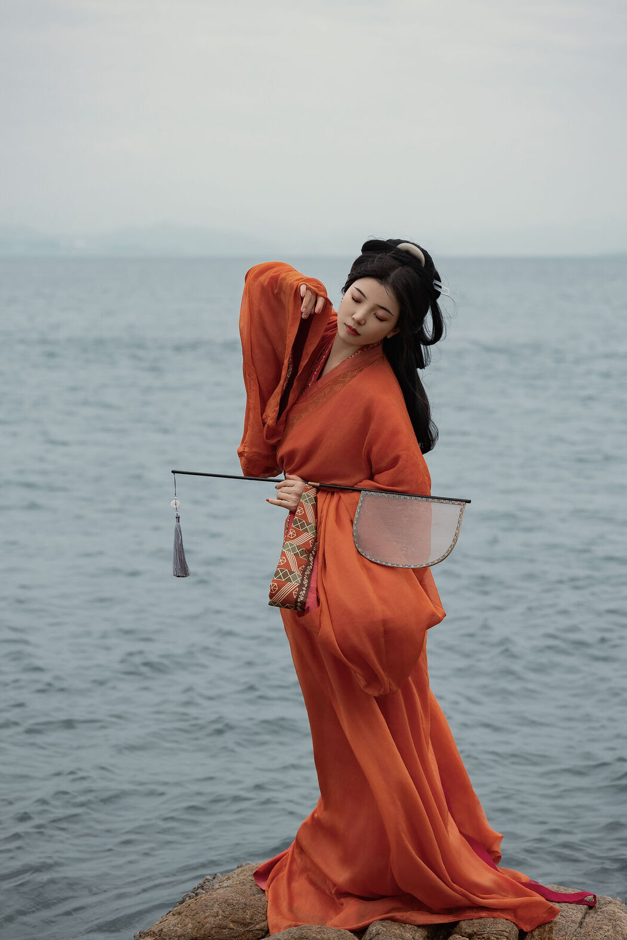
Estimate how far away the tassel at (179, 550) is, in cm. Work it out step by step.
Opposite edges: (176, 515), (187, 576)
Physical span ≈ 14.2 cm
Apparent span = √((187 - 176)² + (576 - 515)²) = 62 px
Focal length ≈ 1820 px
Distance = focal length · physical span / apparent span = 1820 · 14.2 / 62 = 416.8 cm
